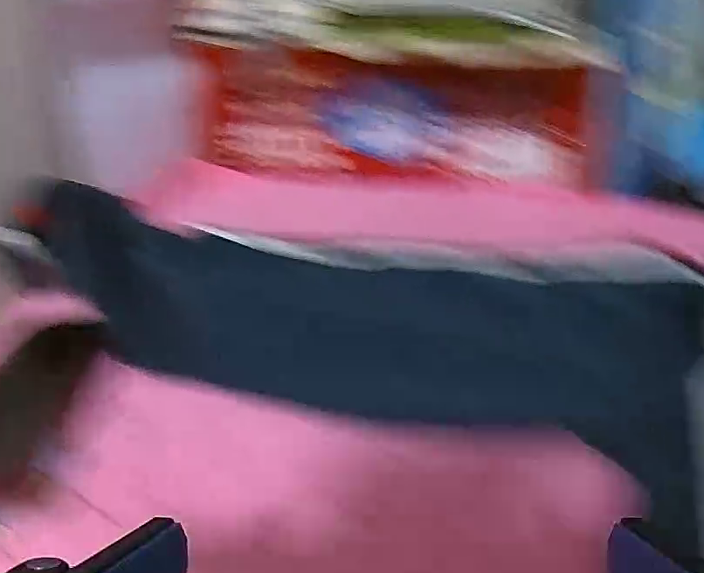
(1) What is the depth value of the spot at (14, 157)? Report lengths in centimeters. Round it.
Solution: Around 37 cm
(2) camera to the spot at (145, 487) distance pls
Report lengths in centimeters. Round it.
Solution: Around 25 cm
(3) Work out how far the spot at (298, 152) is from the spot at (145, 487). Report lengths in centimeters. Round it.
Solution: Around 41 cm
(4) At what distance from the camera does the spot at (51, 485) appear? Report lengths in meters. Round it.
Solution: Around 0.25 m
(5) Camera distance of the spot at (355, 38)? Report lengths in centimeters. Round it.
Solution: Around 49 cm
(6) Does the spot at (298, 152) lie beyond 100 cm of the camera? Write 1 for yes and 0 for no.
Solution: 0
